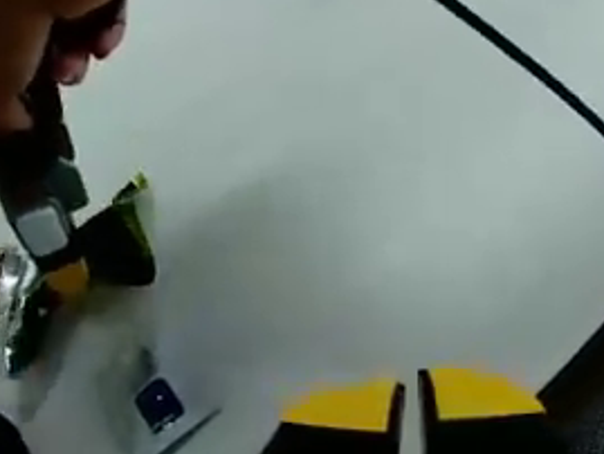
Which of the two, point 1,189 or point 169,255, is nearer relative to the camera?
point 1,189

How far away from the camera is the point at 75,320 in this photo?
0.265 m

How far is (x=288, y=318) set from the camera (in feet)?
0.715

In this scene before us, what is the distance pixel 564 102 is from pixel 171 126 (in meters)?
0.252

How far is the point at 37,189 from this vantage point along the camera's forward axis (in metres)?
0.181

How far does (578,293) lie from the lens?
0.172 metres

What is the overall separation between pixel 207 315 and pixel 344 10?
23.1 cm

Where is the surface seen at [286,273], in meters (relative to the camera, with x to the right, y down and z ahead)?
(-0.008, 0.022, 0.230)

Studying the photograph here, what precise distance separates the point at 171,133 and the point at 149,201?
0.054 meters

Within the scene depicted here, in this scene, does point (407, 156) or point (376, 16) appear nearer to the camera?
point (407, 156)

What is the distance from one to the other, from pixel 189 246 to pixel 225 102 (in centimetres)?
10.6

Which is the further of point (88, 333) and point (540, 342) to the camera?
point (88, 333)

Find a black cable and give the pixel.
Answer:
(459,5)

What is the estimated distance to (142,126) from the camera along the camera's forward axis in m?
0.332

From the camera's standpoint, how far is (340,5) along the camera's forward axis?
323mm

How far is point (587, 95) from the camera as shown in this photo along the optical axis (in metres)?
0.213

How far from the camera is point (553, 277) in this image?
18.0 cm

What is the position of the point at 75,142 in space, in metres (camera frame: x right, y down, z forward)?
(-0.191, -0.061, 0.357)

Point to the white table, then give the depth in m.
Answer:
(355, 133), 0.256 m
